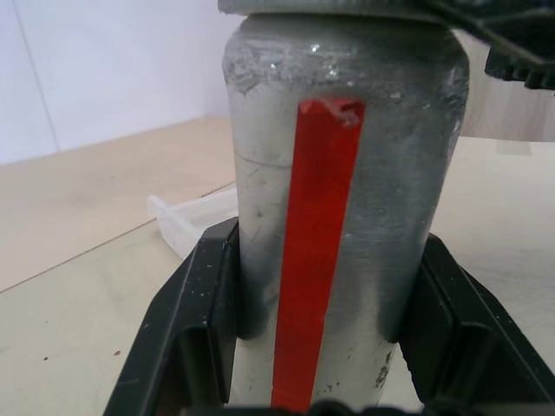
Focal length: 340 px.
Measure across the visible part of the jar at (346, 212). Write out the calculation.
Real span: about 3.8 cm
Edges: (238, 212), (434, 212)
Span in pixels = 434 - 238 = 196 px
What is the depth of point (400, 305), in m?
0.07
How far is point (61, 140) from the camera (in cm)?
59.9
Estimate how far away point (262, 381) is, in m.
0.08
